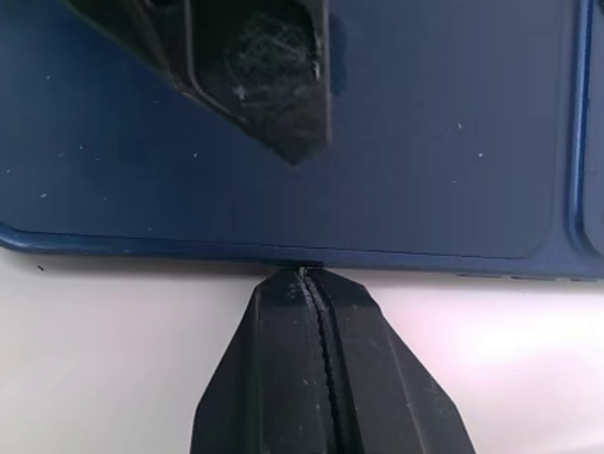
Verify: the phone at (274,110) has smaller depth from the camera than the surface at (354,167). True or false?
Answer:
true
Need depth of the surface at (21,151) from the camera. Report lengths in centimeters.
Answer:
8.4 centimeters or so.
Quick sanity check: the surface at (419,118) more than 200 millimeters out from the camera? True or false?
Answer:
false
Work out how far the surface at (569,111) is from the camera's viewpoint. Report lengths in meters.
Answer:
Estimated at 0.130 meters.
